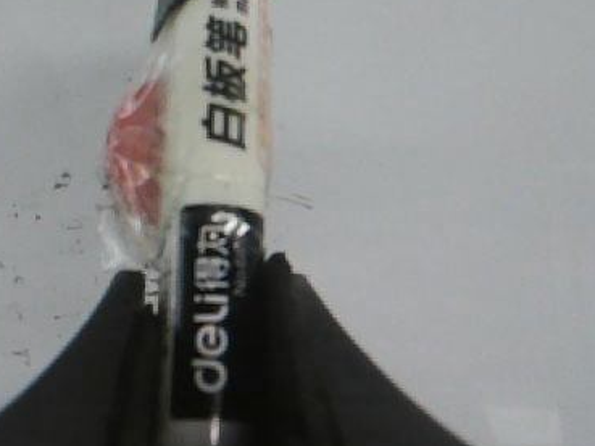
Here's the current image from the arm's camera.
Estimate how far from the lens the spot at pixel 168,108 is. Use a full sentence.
The camera is separated from the spot at pixel 168,108 by 12.4 cm.
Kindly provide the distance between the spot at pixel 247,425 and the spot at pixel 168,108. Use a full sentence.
The spot at pixel 247,425 and the spot at pixel 168,108 are 5.0 cm apart.
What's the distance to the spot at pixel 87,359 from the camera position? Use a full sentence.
The camera is separated from the spot at pixel 87,359 by 9.3 cm.
